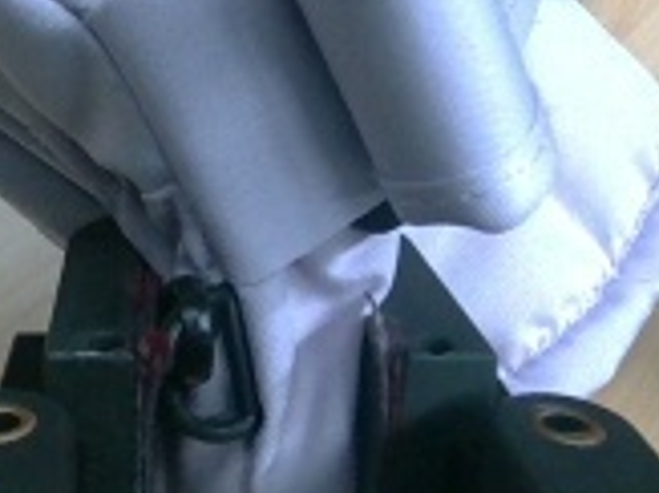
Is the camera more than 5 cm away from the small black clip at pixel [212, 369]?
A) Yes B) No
A
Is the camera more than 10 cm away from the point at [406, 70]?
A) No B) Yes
A
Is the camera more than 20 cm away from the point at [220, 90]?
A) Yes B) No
B
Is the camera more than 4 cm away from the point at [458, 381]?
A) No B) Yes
B
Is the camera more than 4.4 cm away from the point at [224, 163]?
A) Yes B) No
A
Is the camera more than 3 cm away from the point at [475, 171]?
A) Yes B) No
A
